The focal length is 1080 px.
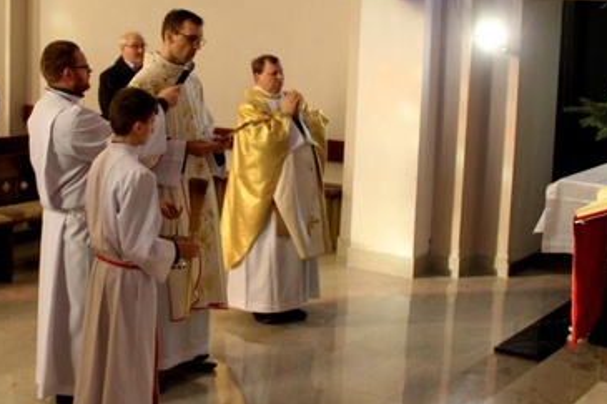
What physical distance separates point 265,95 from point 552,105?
319cm

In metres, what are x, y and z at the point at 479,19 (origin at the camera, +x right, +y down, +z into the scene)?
(1.34, -1.40, 8.39)

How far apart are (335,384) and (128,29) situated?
5716 millimetres

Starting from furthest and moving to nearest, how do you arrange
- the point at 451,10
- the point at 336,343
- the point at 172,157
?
the point at 451,10 → the point at 336,343 → the point at 172,157

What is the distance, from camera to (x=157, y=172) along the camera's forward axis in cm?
539

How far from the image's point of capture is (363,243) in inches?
339

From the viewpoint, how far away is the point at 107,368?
446 centimetres

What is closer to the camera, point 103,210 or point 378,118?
point 103,210

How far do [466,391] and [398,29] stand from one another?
10.7ft

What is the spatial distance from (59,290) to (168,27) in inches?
58.9

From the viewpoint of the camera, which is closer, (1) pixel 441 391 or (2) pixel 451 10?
(1) pixel 441 391

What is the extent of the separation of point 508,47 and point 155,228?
15.8ft

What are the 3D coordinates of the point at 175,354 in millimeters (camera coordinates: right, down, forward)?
(-685, 816, 5794)

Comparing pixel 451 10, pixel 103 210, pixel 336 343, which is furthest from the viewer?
pixel 451 10

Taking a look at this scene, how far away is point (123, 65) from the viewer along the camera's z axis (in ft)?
22.5

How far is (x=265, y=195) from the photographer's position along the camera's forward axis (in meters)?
7.00

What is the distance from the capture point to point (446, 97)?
8471mm

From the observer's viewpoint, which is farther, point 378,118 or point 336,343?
point 378,118

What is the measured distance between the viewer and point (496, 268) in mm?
8767

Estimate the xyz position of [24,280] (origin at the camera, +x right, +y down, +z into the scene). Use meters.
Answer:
(-2.09, 0.59, 7.98)

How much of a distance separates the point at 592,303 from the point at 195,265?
203 centimetres

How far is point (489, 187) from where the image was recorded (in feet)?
28.8

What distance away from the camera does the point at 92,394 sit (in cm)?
453
